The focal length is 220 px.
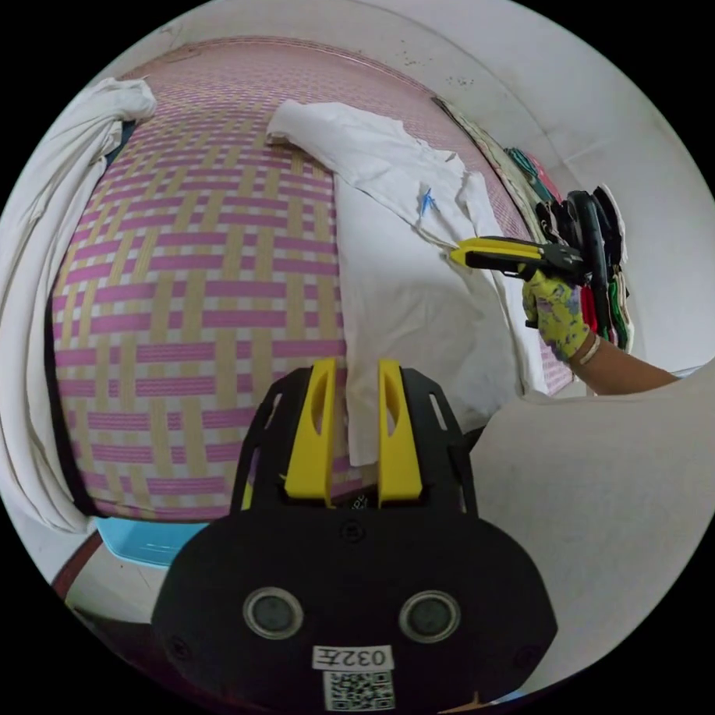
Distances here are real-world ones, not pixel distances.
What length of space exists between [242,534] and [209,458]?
11.1cm

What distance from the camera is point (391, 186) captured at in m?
0.255

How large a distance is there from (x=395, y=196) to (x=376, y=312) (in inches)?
7.35

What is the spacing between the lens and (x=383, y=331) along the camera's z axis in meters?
0.204

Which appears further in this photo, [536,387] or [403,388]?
[536,387]

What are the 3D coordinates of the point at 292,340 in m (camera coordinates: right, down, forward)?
(-0.050, -0.013, 0.164)

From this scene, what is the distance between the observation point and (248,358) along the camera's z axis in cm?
14.7

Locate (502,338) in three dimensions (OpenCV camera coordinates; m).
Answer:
(0.223, -0.030, 0.295)

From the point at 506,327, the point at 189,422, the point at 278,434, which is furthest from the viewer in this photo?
the point at 506,327

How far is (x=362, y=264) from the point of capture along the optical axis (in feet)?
0.680

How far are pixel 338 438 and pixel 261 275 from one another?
14.5 cm

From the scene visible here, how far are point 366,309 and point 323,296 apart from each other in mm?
43

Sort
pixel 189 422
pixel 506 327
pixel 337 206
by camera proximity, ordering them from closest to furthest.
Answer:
pixel 189 422
pixel 337 206
pixel 506 327

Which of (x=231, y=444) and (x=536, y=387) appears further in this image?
(x=536, y=387)

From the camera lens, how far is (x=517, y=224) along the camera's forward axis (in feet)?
1.819

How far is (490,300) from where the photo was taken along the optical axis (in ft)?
0.982

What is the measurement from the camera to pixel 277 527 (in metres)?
0.045

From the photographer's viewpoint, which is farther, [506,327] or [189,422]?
[506,327]

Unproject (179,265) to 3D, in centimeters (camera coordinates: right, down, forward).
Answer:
(-14.0, -7.3, 13.1)

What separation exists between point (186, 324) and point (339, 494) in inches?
6.95

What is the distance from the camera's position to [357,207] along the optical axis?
220mm

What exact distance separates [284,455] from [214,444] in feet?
0.313

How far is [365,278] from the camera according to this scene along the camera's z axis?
0.676ft
